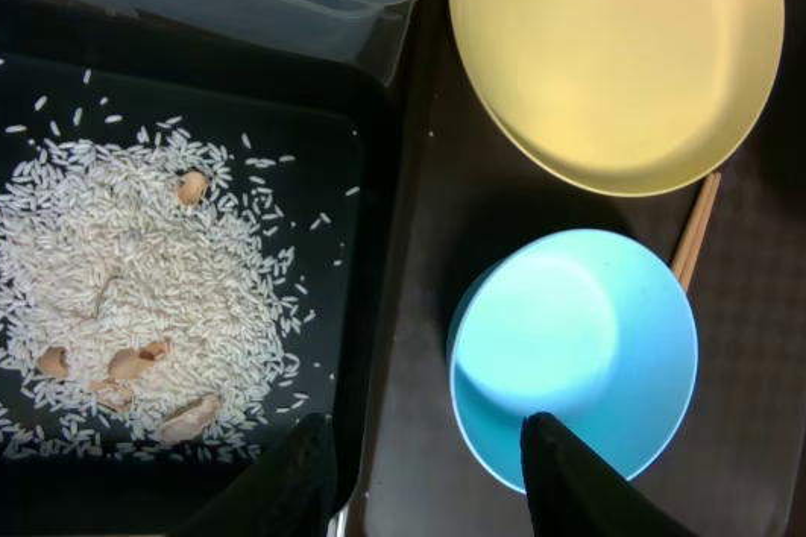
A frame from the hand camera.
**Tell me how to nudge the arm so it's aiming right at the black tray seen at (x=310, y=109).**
5.1cm left / 3.7cm up

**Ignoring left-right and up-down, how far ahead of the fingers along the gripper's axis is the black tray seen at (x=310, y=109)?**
around 16.0cm

